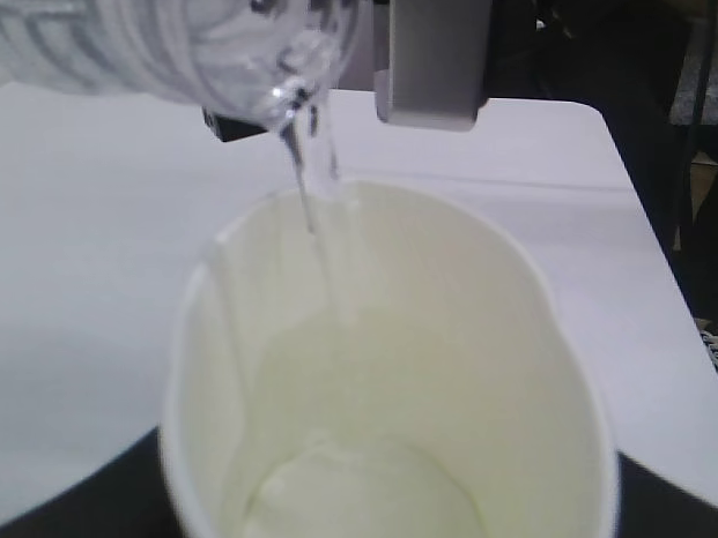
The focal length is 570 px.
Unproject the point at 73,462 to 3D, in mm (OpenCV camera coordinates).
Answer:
(-111, 75, 226)

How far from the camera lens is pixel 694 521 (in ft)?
0.22

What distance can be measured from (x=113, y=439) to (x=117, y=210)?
7.10 inches

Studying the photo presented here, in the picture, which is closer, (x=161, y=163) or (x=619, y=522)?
(x=619, y=522)

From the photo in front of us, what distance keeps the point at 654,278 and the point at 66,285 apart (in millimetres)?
322

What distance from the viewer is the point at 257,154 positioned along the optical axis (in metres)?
0.43

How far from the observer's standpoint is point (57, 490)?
217 mm

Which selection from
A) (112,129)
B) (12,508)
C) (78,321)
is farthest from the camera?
(112,129)

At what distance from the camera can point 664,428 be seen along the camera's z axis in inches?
9.49

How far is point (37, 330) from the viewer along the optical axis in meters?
0.28

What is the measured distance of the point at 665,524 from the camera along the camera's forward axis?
2.55 inches

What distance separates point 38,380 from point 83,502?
0.22 meters

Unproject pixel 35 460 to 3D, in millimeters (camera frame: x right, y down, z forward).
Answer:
(-127, 75, 227)

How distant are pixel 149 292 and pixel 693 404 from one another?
0.27 metres

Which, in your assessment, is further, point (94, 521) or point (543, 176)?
point (543, 176)

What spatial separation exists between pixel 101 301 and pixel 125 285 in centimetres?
1.6

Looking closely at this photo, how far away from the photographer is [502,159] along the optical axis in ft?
1.41

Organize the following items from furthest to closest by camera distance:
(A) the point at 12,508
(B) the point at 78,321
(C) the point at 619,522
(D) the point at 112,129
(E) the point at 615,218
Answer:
1. (D) the point at 112,129
2. (E) the point at 615,218
3. (B) the point at 78,321
4. (A) the point at 12,508
5. (C) the point at 619,522

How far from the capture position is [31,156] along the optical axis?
16.66 inches

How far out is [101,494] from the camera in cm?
7.4

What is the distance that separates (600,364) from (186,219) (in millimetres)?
252

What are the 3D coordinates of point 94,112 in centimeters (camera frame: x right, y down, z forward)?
(-22.8, -13.5, 48.9)

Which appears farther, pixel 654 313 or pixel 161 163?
pixel 161 163
